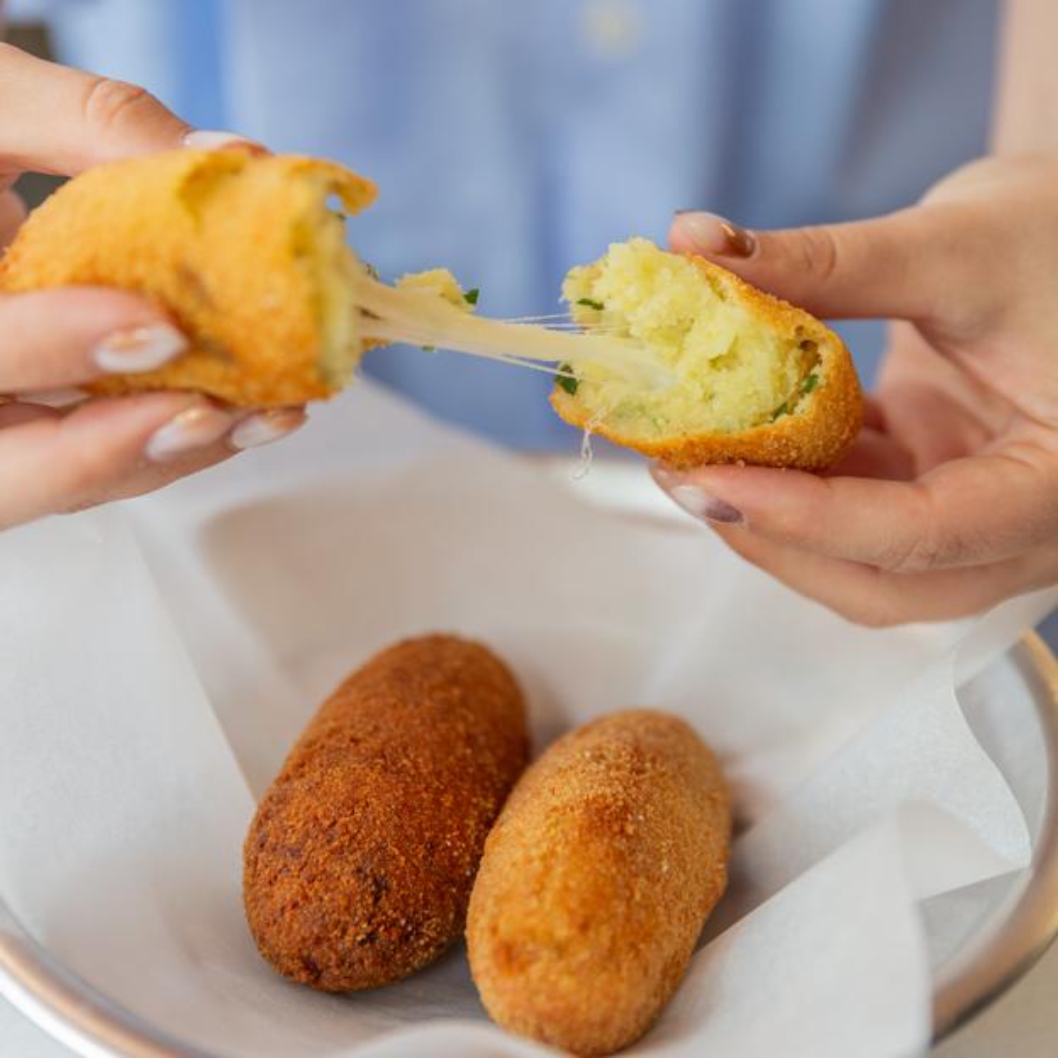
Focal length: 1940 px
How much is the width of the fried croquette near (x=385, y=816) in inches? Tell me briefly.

The fried croquette near (x=385, y=816): about 1.5 inches.

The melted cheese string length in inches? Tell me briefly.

Best guess, 2.1 inches.

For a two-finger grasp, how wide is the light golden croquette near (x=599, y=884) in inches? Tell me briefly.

1.5 inches, roughly.

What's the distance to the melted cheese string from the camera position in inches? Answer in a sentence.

I'd say 12.6 inches.

